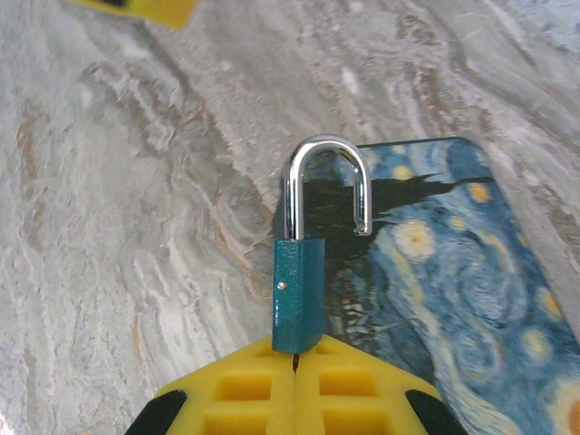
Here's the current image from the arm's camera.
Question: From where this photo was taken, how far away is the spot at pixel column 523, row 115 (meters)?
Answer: roughly 0.353 m

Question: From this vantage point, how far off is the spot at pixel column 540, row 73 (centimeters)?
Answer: roughly 38.6 cm

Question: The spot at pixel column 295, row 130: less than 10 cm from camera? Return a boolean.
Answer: false

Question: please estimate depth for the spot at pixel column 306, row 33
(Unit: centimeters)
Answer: roughly 34.7 cm

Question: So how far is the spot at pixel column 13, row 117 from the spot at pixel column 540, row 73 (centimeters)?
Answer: roughly 50.3 cm

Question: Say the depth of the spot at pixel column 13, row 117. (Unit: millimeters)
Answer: roughly 256 mm

